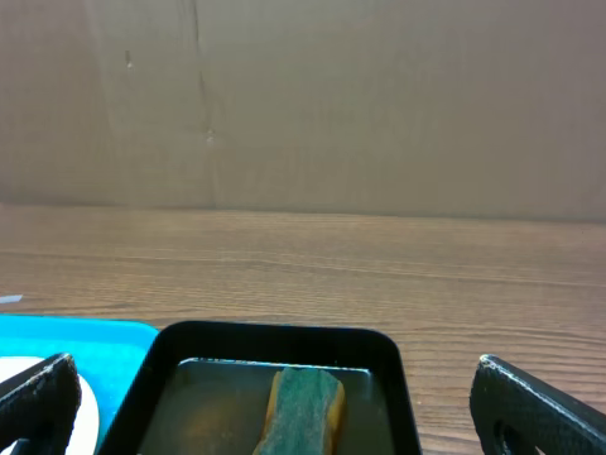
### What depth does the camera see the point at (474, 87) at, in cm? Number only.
53.9

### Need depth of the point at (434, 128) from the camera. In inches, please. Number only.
22.3

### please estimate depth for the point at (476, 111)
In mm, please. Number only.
553

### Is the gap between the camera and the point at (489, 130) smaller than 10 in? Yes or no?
no

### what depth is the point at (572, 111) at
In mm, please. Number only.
546

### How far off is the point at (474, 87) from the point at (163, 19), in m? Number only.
0.412

